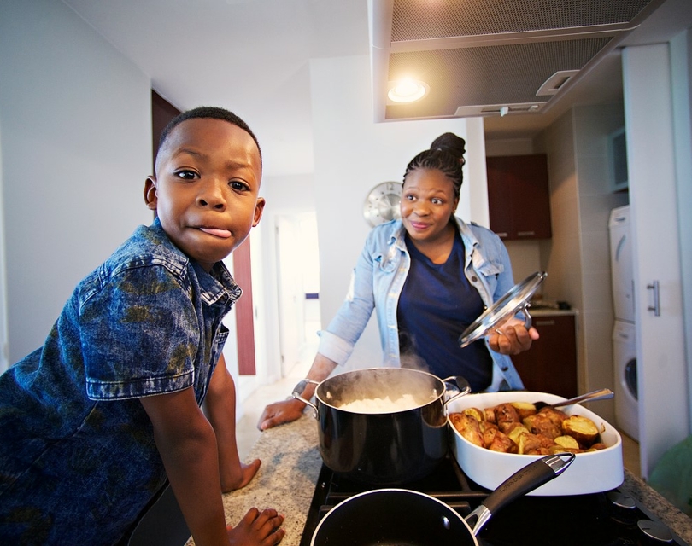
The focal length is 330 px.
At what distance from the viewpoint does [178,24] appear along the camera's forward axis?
170 centimetres

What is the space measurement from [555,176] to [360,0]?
2574mm

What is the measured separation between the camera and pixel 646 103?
205 cm

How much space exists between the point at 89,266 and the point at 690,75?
3.38 meters

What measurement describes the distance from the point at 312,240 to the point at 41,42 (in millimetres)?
7304

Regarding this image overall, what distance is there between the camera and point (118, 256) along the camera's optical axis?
408 millimetres

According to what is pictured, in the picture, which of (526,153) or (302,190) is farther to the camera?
(302,190)

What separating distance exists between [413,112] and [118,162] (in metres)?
1.56

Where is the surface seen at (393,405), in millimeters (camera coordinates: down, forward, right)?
(284, 709, 101)

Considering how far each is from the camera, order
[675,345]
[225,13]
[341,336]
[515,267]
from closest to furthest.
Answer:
[341,336] → [225,13] → [675,345] → [515,267]

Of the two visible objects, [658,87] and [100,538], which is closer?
[100,538]

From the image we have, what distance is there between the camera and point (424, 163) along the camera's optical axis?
3.70 ft

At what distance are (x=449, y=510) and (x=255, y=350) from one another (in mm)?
4252

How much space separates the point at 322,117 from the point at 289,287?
3.37m

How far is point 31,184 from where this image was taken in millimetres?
1265

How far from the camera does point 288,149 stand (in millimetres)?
3520

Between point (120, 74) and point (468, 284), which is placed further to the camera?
point (120, 74)

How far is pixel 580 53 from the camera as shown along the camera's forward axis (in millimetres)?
615

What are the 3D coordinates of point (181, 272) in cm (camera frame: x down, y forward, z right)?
(0, 43, -21)

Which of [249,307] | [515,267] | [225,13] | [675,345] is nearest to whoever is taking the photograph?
[225,13]

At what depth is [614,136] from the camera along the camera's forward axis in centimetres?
284

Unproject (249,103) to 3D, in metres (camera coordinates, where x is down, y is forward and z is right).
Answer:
(-1.28, 2.50, -0.73)

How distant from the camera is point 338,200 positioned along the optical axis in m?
2.04
